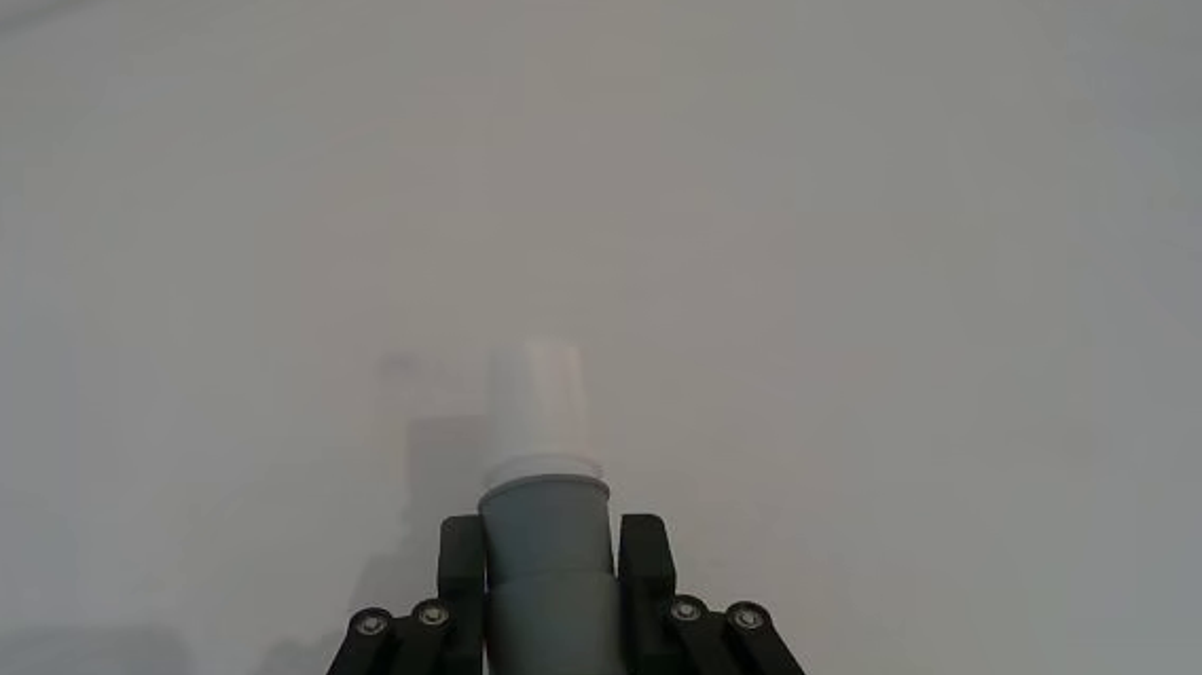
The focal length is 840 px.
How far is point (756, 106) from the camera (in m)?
0.251
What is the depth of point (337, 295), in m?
0.234
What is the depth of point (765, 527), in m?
0.198
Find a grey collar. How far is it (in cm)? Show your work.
Pixel: (544, 517)
Opposite edges: (490, 603), (616, 590)
Size in pixels = √((616 − 490)² + (603 − 590)²) = 127 px
Actual size ≈ 2.4 cm
Depth = focal length × actual size / size in pixels = 840 × 2.4 / 127 = 15.9 cm
